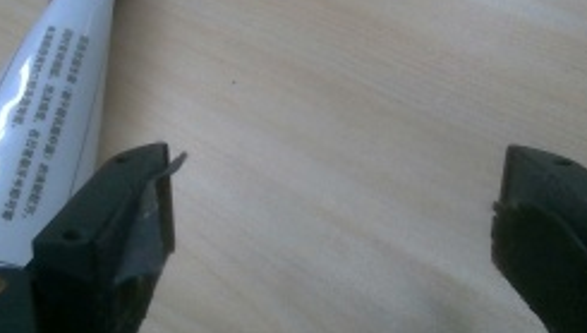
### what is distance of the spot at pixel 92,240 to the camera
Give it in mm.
Estimated at 63 millimeters.

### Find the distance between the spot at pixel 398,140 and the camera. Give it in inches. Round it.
Roughly 6 inches.

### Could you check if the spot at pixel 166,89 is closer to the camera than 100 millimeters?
Nope.

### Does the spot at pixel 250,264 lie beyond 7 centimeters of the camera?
Yep.

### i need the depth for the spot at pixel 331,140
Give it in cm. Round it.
Estimated at 15 centimeters.

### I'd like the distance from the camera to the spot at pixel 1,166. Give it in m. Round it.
0.12 meters or so.

